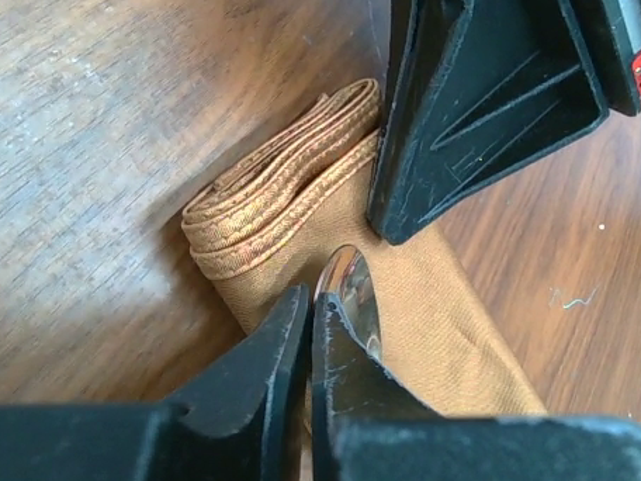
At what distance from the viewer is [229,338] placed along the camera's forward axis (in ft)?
0.53

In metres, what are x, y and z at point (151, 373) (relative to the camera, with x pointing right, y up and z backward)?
(-0.044, -0.034, -0.145)

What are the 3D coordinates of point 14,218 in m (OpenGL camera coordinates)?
(-0.070, 0.005, -0.128)

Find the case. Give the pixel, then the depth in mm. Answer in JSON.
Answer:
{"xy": [460, 335], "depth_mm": 209}

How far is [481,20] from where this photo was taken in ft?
0.48

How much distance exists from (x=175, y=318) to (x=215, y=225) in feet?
0.09

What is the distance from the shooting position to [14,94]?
12.9 cm

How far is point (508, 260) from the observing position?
251 millimetres

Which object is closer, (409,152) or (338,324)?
(338,324)

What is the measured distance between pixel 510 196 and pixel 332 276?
0.13 m

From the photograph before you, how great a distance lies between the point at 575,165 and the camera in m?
0.30

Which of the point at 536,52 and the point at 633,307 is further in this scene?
the point at 633,307

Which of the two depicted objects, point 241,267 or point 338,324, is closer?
point 338,324

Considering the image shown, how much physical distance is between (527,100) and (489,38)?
0.090ft

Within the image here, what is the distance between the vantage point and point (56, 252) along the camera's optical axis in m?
0.13

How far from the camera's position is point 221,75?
0.16m

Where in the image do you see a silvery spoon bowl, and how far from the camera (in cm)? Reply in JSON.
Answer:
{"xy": [352, 289], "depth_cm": 16.4}

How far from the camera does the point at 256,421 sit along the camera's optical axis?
2.67 inches

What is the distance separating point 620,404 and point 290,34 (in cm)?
27.7
